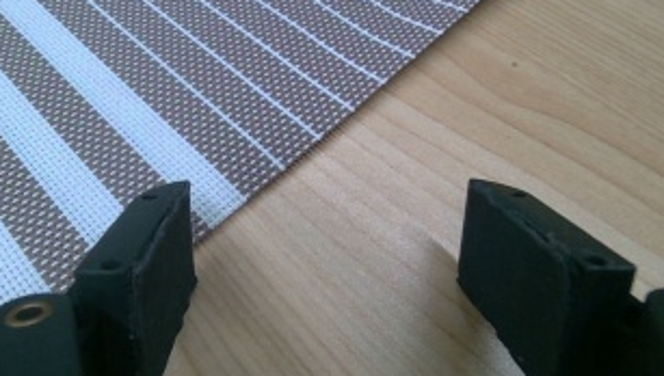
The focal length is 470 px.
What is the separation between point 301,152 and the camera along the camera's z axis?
0.421 feet

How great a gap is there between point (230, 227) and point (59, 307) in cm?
6.1

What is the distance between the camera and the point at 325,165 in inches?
5.06

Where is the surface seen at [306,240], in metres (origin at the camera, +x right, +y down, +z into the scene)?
(-0.007, 0.013, 0.117)

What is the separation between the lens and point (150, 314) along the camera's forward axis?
65mm

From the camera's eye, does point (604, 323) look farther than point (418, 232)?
No

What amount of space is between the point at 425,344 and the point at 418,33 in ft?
0.32

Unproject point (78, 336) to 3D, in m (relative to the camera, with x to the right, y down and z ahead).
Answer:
(-0.033, 0.020, 0.059)

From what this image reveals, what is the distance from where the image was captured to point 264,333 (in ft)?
0.35

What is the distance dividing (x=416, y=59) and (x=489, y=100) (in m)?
0.03

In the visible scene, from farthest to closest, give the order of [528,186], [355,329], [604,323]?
[528,186] → [355,329] → [604,323]

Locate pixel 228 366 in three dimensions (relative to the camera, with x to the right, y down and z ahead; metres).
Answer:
(-0.023, 0.039, 0.101)

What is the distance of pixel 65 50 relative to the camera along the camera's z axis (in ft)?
0.46

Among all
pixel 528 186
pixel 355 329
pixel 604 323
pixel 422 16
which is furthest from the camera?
pixel 422 16

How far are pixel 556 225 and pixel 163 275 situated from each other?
62 millimetres

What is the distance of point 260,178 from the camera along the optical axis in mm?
123

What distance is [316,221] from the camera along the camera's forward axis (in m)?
0.12

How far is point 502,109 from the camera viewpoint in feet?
0.47

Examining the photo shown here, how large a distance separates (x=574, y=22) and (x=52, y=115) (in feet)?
0.55

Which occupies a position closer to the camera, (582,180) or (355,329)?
(355,329)

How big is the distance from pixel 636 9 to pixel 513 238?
13.6cm

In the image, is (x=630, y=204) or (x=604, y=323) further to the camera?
(x=630, y=204)

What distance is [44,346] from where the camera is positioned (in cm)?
5.1
